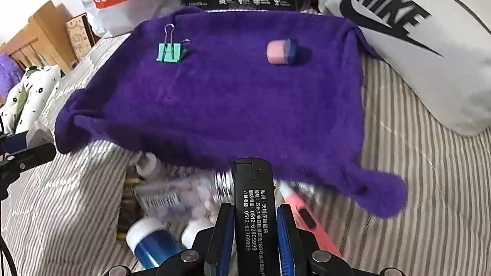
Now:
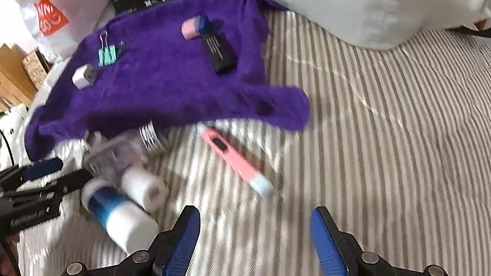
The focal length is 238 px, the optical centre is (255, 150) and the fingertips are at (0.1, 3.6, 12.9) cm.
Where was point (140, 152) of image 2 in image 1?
[207, 198]
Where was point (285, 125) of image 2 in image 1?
[374, 210]
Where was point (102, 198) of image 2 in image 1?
[155, 246]
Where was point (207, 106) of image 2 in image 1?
[300, 170]
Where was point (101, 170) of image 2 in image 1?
[156, 208]
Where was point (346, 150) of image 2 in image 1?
[420, 245]
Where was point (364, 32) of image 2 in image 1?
[458, 117]
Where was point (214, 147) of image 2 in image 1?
[302, 221]
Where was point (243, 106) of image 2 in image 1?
[343, 184]
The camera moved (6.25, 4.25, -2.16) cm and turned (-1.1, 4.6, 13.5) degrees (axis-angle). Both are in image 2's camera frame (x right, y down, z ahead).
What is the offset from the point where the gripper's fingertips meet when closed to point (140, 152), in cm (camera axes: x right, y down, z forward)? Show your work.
Match in image 1: (207, 198)
Lens distortion: too large to triangulate
Depth by eye ~ 19.2 cm
Right of the camera ~ -10.1 cm
Down from the camera ~ 0.2 cm
Offset = (right, down, depth) - fingertips = (-10.1, 0.2, 19.2) - (0.1, 3.6, 12.9) = (-10.2, -3.4, 6.3) cm
Between the fingers? no
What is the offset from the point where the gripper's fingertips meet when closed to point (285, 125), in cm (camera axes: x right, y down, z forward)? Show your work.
Match in image 1: (374, 210)
Lens distortion: too large to triangulate
Depth by eye ~ 19.4 cm
Right of the camera = (x - centre x) * depth / focal length = (285 - 255) * 19.4 / 238 = 2.4 cm
Down from the camera = (y - centre y) * depth / focal length = (125 - 150) * 19.4 / 238 = -2.0 cm
Offset = (right, down, depth) - fingertips = (2.4, -2.0, 19.4) - (0.1, 3.6, 12.9) = (2.3, -5.6, 6.5) cm
Between the fingers? no
